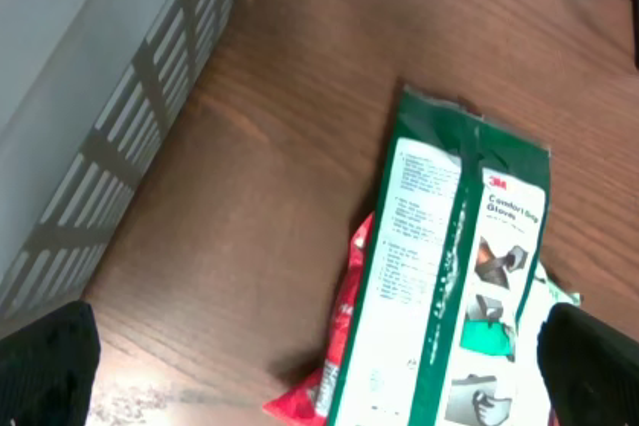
Looking at this wrist-camera photo, should the end effector go up or down to be pointed right at the green package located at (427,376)?

down

gripper to the green package: go left or go right?

right

If the gripper moves 7 centimetres in the direction it points, is it still short of the green package, or not? (Y/N)

Y

